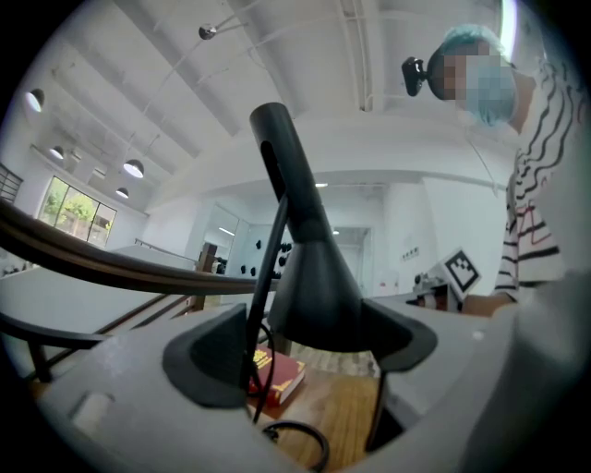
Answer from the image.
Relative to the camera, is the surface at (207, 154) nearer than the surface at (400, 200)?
No
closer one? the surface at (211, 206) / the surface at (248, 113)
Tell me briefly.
The surface at (248, 113) is nearer the lens.
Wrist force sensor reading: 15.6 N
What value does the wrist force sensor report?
The wrist force sensor reports 15.6 N.
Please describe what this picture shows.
A wide-angle view shows a black object with a cone-shaped part and a thin rod between two dark gripper jaws in a bright white room, with a person standing to the right.
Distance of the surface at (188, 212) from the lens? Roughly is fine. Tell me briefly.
Estimated at 2.8 m.
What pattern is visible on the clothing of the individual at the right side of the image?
The clothing has dark stripes on a white background.
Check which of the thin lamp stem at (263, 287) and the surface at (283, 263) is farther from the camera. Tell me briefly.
The surface at (283, 263).
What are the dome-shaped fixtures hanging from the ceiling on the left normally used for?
They are normally used for lighting a room.
